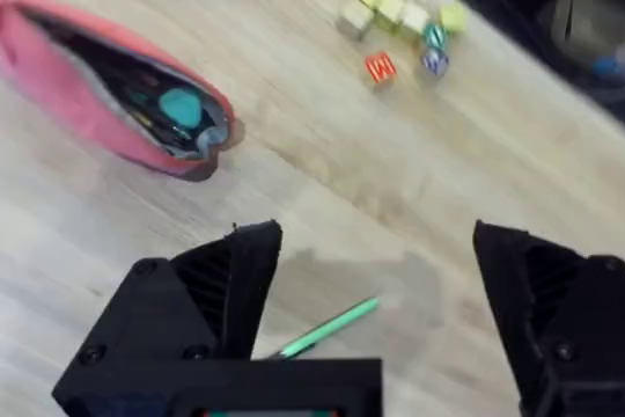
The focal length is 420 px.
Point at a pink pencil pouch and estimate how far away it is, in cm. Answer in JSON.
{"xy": [114, 110], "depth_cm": 34.8}
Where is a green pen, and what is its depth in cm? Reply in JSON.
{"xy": [366, 306], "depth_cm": 46.5}
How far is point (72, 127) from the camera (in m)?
0.42
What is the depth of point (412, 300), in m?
0.49
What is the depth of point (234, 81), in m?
0.47
